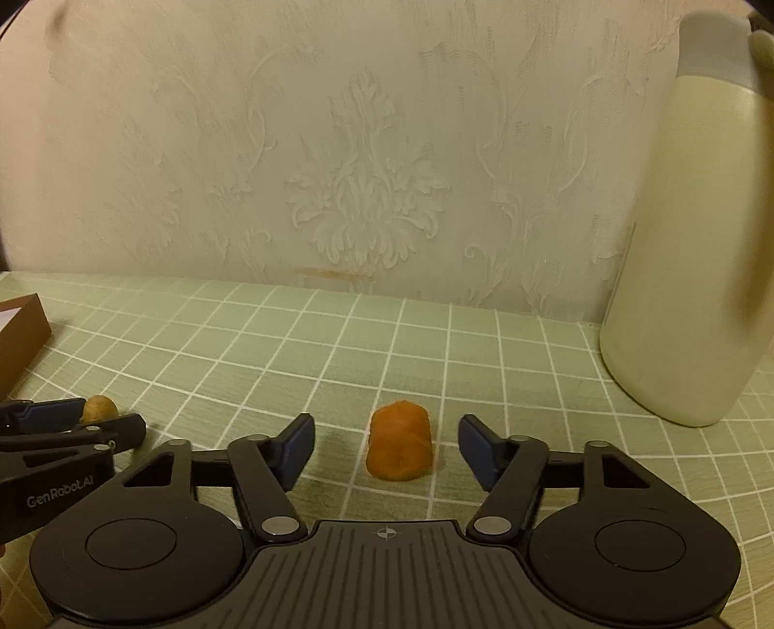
[request] What's the straight distance from the orange oblong fruit seen at (399, 448) over to the cream jug seen at (687, 242)?
A: 0.191 m
B: 0.351 m
C: 0.644 m
[reply] A
[request] How much is the width of the orange oblong fruit seen at (399, 448)?
A: 0.056 m
B: 0.016 m
C: 0.030 m
[reply] C
